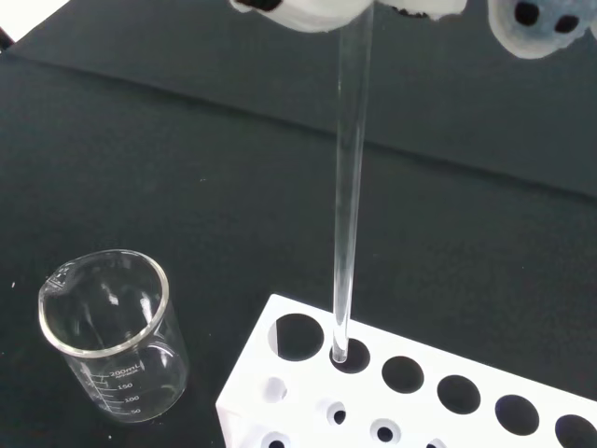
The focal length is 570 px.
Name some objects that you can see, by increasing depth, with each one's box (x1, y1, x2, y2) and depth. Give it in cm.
1. white test tube rack: [216, 295, 597, 448]; 31.4 cm
2. clear glass beaker: [38, 250, 188, 423]; 36.1 cm

